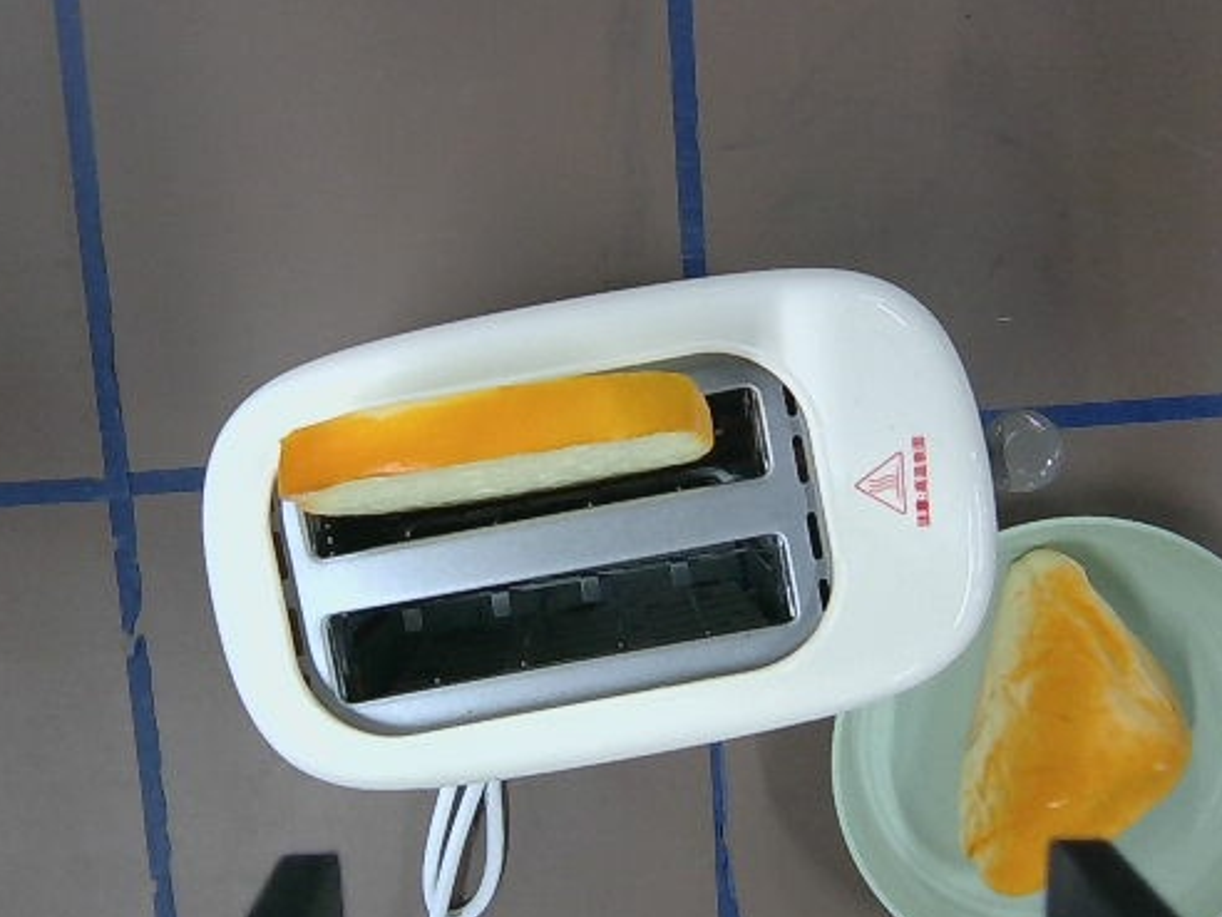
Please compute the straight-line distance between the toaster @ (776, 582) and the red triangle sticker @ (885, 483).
Around 1.7 inches.
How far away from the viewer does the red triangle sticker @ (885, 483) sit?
Around 12.5 inches.
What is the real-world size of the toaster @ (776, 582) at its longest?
Around 8.6 inches.
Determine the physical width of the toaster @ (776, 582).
Around 5.1 inches.
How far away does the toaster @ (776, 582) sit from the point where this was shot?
Around 13.0 inches.
